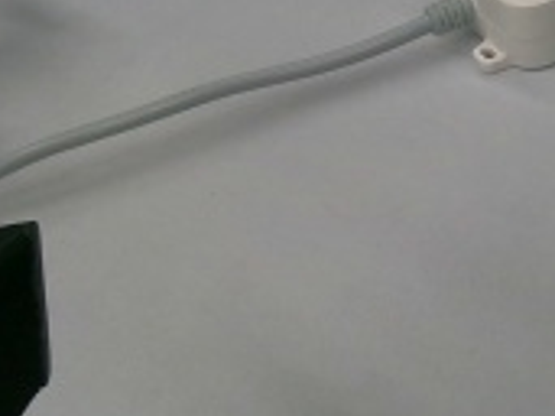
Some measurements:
What's the camera's distance to point column 326, row 180, in cm? 24.7 centimeters.
I'd like the distance from the camera to point column 361, row 232. [cm] 22.7 centimeters.
Are the camera and point column 507, row 342 separated by more than 8.8 centimeters? Yep.
How far would I have to move to get from point column 326, row 180 to point column 361, row 232 in a straight line, in cm? 2.9 centimeters.
From where this photo was taken, how far away is point column 40, row 203, in cm? 29.4 centimeters.
